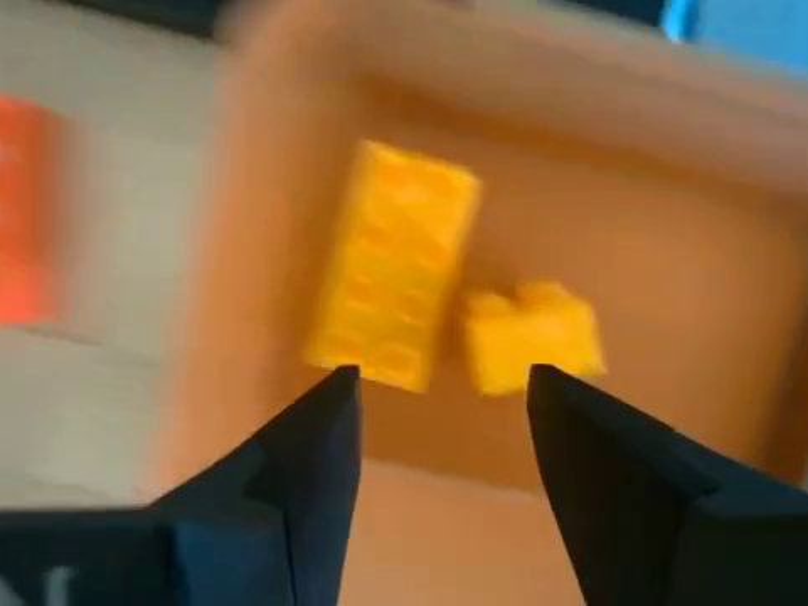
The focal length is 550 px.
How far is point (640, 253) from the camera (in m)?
0.188
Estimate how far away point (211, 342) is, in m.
0.186
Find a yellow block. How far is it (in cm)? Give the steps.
Pixel: (534, 330)
Endpoints: (468, 348), (595, 323)
Size in pixels = √((595 − 468)² + (348 − 323)²) = 129 px
Actual size ≈ 4.0 cm
Distance from the camera = focal length × actual size / size in pixels = 550 × 4.0 / 129 = 17.1 cm
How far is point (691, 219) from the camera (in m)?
0.186
